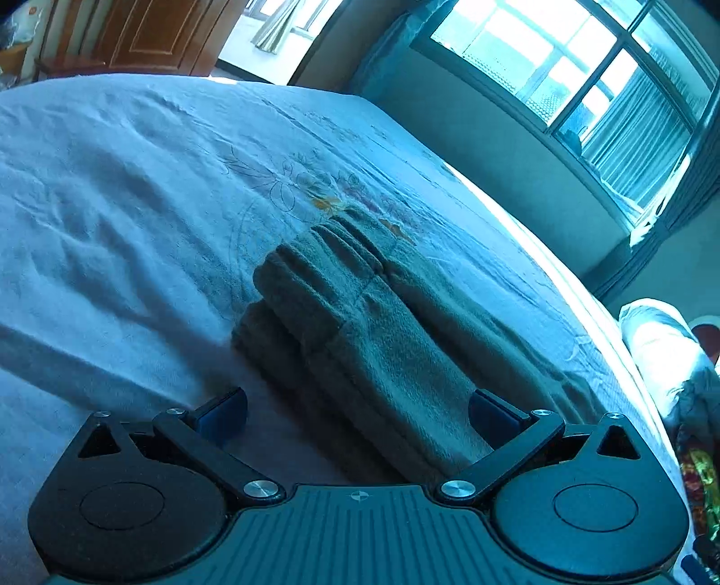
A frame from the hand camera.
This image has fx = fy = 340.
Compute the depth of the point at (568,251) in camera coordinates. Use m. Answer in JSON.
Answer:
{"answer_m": 1.577}
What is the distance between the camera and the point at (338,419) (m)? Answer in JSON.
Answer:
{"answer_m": 0.134}
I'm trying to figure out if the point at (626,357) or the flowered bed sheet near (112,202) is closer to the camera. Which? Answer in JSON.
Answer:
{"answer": "flowered bed sheet near (112,202)"}
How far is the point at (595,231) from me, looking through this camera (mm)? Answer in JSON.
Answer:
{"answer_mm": 1488}
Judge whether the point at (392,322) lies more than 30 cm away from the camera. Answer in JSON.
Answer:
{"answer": false}
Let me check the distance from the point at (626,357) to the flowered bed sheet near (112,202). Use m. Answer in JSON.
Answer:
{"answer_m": 1.185}
